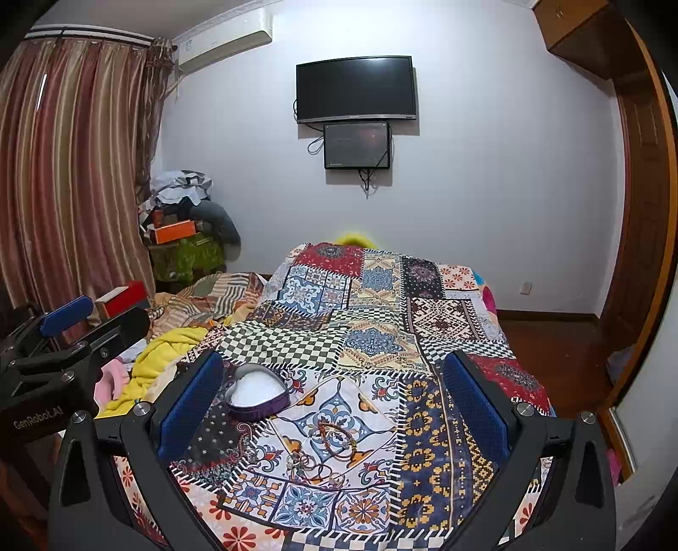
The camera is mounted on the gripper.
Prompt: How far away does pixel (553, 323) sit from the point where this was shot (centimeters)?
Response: 147.1 cm

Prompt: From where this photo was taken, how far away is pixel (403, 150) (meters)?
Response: 1.385 m

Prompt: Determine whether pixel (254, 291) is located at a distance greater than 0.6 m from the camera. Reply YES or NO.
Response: YES

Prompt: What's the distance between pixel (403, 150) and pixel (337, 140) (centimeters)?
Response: 39.3 cm

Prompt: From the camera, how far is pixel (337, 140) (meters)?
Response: 1.399 m

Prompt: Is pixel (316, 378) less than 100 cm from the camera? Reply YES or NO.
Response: YES

